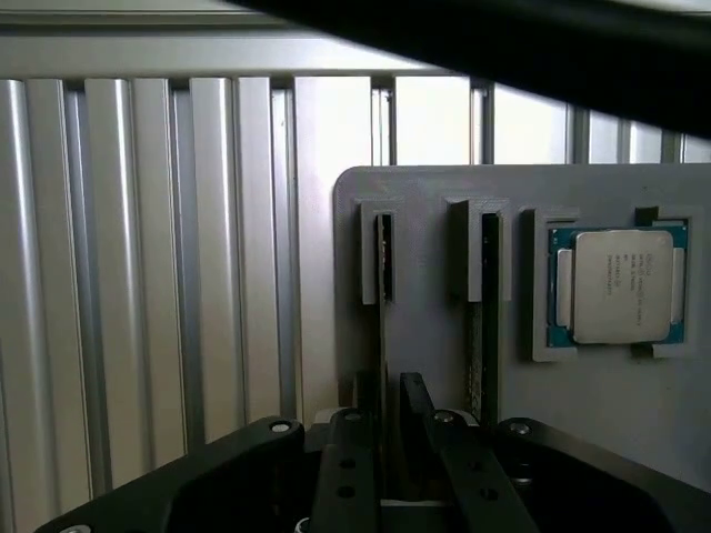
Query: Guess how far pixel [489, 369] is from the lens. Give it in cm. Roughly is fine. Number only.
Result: 15
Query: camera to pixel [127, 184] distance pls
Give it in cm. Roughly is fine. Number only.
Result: 17
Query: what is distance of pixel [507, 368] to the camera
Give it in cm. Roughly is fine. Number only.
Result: 18
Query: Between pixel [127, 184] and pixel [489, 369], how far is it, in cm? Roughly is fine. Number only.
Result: 16
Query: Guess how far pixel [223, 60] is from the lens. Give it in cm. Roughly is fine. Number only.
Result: 17
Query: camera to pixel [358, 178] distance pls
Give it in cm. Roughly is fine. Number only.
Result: 17
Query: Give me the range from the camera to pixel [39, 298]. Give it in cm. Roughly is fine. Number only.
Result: 17
